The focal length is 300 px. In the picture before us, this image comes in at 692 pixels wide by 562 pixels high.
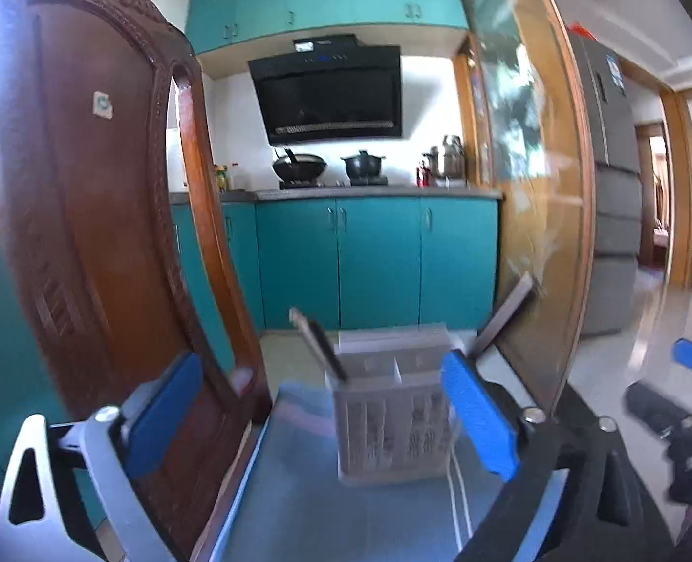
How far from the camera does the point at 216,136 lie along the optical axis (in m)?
1.838

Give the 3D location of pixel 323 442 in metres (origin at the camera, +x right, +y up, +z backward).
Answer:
(-0.026, -0.216, -0.359)

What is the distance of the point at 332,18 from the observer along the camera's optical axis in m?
1.221

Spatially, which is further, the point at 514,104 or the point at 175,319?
the point at 514,104

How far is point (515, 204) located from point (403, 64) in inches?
49.66

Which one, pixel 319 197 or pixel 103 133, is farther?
pixel 319 197

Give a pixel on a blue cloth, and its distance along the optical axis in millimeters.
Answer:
(333, 515), 248 millimeters

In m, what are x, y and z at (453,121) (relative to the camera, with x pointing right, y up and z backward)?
(0.748, 1.058, -1.729)

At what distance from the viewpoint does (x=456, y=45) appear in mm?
1394

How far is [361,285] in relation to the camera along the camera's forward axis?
1.531 metres

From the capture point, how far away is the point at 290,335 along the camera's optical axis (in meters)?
1.612

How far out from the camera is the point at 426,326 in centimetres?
156.5

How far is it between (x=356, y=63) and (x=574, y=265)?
1.466m

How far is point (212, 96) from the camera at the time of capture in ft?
5.717

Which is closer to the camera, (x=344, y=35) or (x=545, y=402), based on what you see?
(x=545, y=402)

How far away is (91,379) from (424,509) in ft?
1.072

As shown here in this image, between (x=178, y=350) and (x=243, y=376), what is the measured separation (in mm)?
153

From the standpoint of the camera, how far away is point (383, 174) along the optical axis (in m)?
1.829
